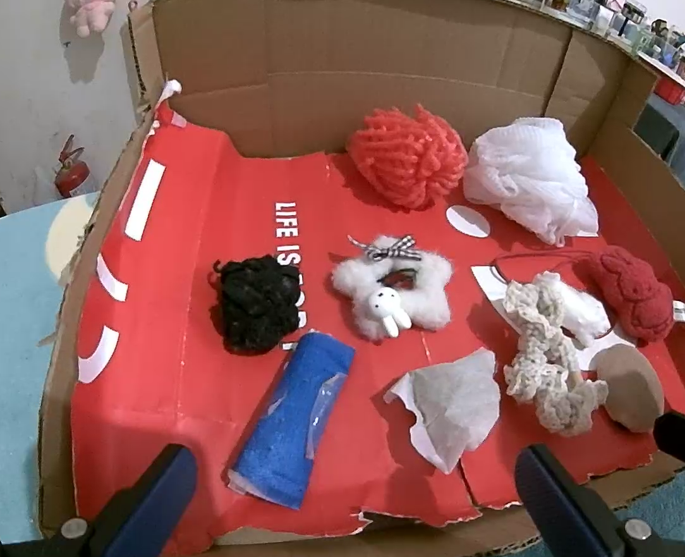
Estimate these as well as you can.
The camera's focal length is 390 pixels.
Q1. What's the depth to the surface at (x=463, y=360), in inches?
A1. It's roughly 6.4 in from the lens.

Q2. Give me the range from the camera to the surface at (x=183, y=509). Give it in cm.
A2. Its depth is about 8.7 cm.

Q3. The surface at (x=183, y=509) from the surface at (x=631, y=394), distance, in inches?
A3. 8.6 in or so.

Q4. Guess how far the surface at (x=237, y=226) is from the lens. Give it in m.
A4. 0.227 m.

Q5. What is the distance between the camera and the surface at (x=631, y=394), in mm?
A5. 162 mm, roughly.

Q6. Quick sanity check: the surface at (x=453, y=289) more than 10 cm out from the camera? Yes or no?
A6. yes

